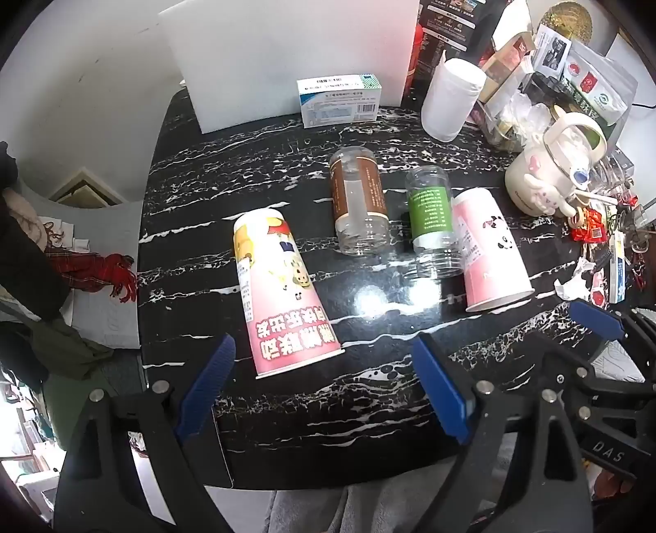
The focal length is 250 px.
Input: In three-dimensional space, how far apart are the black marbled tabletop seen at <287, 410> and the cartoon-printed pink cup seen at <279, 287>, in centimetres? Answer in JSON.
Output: {"answer_cm": 15.4}
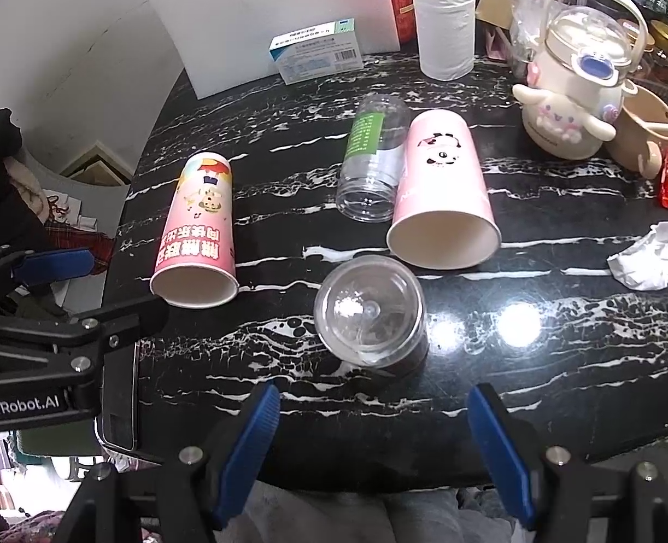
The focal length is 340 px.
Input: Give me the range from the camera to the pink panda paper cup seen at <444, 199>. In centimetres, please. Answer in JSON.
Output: {"answer_cm": 21.9}
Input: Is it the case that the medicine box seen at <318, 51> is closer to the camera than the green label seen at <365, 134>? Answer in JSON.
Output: {"answer": false}
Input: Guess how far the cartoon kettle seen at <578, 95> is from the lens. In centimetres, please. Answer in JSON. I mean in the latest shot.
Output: {"answer_cm": 20.3}
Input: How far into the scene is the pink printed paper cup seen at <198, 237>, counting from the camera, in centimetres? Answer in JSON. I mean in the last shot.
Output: {"answer_cm": 28.8}
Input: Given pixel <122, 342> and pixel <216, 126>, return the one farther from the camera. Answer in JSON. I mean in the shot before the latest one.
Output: {"answer": "pixel <122, 342>"}
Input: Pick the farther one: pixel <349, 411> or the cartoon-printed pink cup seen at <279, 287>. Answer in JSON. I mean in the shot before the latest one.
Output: {"answer": "pixel <349, 411>"}
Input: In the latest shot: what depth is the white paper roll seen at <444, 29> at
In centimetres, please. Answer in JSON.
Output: {"answer_cm": 30.3}
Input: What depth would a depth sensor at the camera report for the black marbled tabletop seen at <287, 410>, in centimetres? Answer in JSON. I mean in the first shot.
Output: {"answer_cm": 25.4}
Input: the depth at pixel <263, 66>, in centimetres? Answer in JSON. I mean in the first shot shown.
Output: {"answer_cm": 28.1}
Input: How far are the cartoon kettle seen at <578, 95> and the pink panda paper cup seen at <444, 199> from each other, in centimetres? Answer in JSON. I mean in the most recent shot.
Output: {"answer_cm": 16.9}
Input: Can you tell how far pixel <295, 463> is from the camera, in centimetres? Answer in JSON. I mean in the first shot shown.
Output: {"answer_cm": 23.4}
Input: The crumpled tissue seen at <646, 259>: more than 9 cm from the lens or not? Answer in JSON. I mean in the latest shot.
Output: {"answer": true}
